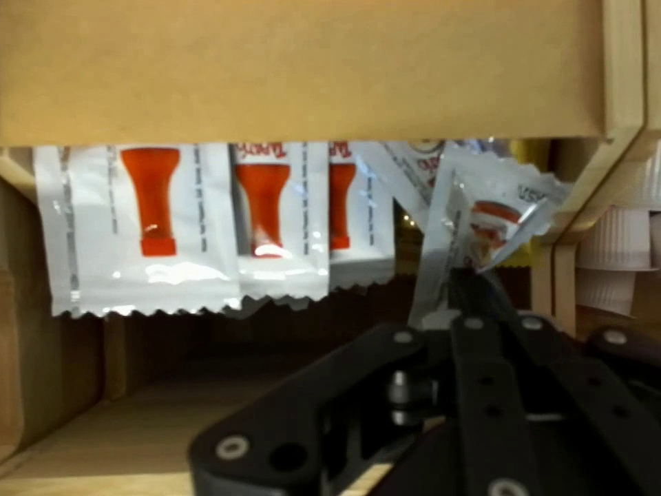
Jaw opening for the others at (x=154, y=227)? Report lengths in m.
0.051
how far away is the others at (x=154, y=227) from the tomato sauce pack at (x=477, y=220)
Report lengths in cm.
8.7
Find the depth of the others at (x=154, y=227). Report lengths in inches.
5.1
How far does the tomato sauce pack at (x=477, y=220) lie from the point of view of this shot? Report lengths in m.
0.144
